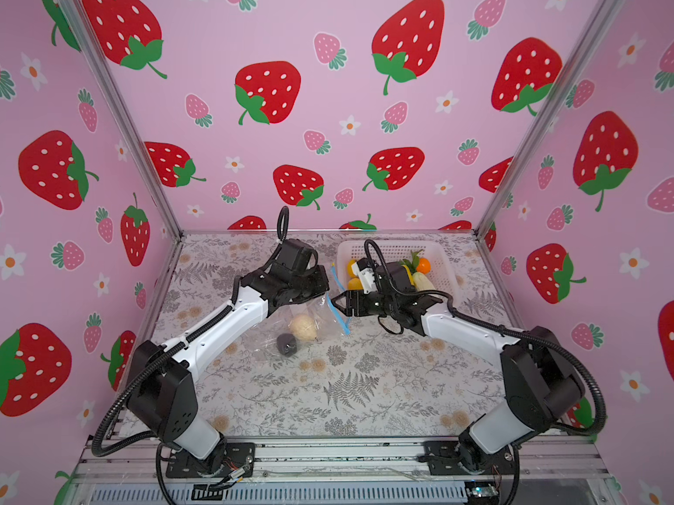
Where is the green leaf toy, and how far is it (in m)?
(416, 260), 1.067 m
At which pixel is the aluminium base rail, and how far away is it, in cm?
(553, 470), 74.4 cm
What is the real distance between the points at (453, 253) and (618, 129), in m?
0.562
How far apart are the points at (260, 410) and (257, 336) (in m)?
0.211
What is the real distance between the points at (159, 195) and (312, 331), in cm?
71.3
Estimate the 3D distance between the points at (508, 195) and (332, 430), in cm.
96.5
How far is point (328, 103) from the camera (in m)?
0.916
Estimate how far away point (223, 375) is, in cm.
89.1
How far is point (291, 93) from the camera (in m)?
0.882
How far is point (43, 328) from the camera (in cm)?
66.1
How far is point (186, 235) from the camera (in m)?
1.255
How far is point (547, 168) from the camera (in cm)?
93.5
